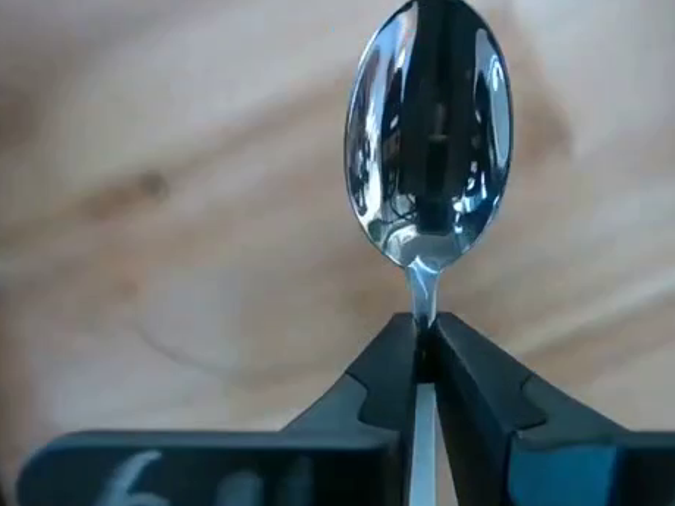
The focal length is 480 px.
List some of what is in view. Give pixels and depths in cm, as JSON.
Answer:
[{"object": "spoon", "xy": [430, 129], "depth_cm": 10.0}]

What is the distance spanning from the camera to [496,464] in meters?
0.062

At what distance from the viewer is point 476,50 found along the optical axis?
0.317ft

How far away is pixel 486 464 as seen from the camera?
67 millimetres

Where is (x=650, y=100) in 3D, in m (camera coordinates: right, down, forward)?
(0.083, -0.041, 0.118)

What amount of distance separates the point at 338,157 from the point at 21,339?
10.1 cm

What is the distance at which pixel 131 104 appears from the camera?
0.136 meters

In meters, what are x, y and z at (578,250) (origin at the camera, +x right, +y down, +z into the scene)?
(0.066, -0.001, 0.123)

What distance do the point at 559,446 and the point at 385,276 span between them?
85 millimetres

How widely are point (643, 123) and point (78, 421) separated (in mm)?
175

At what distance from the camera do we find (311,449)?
0.114 feet

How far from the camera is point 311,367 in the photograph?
0.132 metres

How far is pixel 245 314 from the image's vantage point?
5.25 inches

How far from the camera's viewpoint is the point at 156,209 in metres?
0.135

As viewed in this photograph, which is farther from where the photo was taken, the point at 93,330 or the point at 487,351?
the point at 93,330

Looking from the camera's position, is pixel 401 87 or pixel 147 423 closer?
pixel 401 87

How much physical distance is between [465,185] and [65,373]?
0.393 ft
